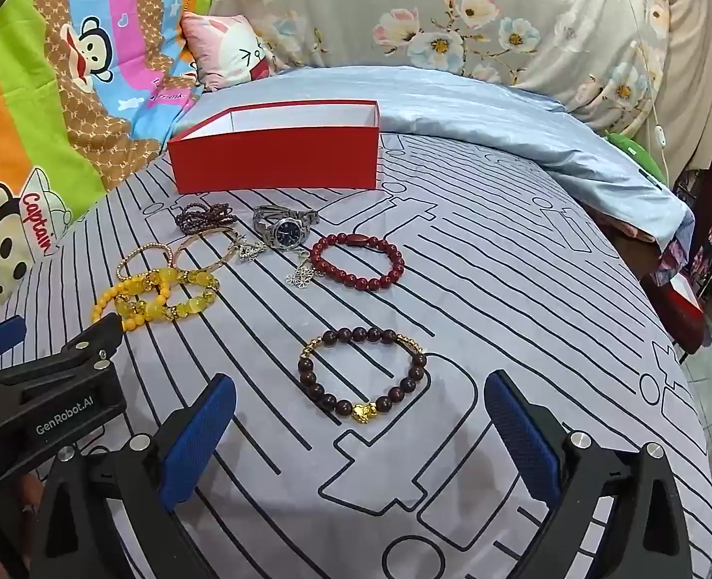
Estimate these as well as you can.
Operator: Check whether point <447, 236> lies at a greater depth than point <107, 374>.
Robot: yes
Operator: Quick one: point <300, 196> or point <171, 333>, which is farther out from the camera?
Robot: point <300, 196>
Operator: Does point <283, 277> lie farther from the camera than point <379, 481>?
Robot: yes
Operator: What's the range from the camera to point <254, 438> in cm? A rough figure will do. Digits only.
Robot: 12
